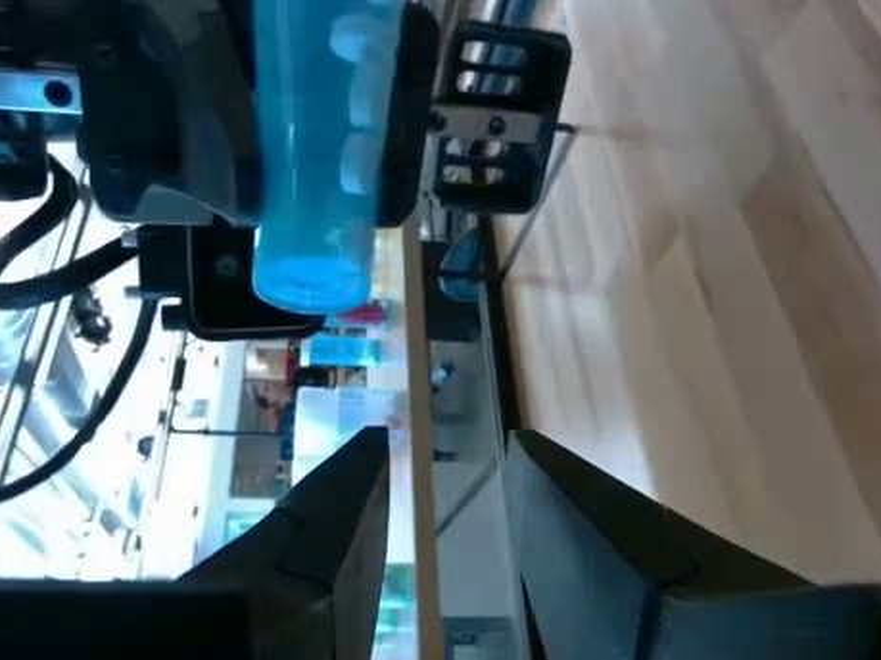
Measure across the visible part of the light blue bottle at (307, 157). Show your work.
Physical span ~ 2.0 cm
Endpoints: (263, 157), (380, 157)
Apparent span = 380 - 263 = 117 px
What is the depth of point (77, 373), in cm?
439.4
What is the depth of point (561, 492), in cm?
7.9
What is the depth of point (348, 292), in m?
0.11
